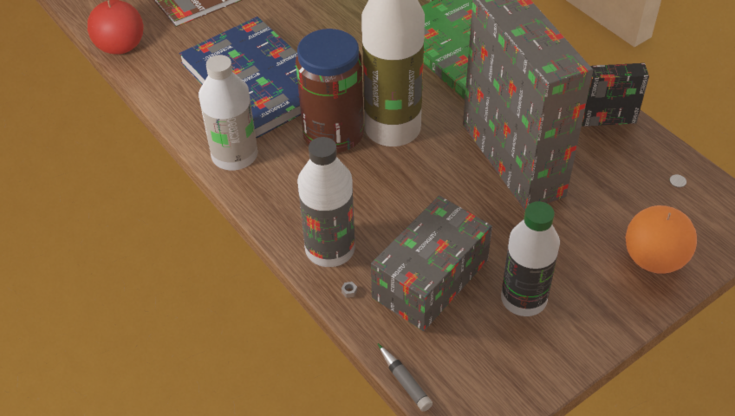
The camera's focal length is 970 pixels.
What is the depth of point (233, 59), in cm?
137.4
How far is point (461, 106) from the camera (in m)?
1.331
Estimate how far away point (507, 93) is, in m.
1.143
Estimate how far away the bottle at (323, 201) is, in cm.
108.2
